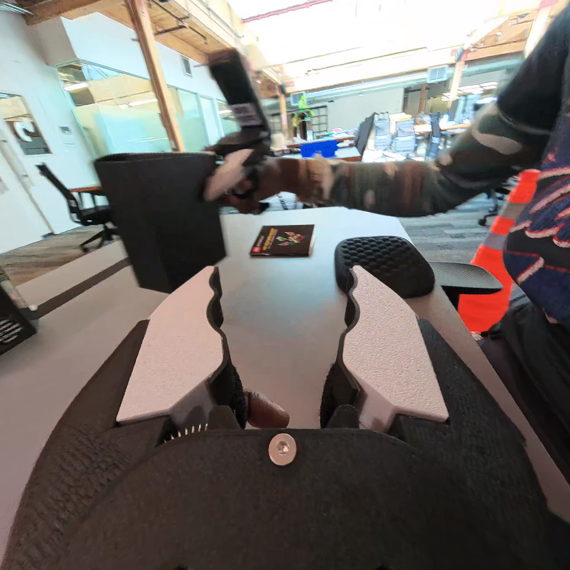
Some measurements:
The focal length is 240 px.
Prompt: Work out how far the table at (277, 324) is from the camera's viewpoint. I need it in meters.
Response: 0.280 meters

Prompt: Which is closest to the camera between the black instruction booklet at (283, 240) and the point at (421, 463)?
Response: The point at (421, 463)

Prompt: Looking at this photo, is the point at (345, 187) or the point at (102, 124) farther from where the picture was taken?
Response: The point at (102, 124)

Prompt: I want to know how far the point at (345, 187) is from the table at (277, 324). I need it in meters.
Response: 0.249 meters

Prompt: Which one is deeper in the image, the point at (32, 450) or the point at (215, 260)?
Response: The point at (215, 260)

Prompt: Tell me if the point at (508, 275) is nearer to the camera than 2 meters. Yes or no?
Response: Yes

